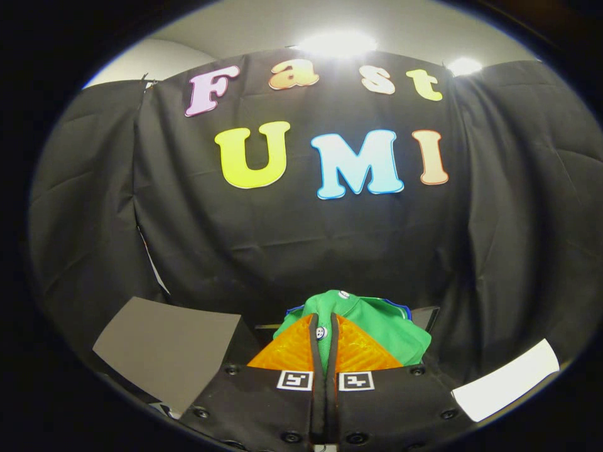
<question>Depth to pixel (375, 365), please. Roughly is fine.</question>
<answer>7 cm</answer>
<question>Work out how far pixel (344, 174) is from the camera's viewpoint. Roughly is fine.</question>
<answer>80 cm</answer>
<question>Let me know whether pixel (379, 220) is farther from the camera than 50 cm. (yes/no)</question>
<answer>Yes</answer>
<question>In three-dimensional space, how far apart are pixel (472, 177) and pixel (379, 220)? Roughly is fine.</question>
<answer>53 cm</answer>
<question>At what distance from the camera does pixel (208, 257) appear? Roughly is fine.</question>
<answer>92 cm</answer>
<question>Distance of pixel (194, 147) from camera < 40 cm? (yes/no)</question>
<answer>No</answer>
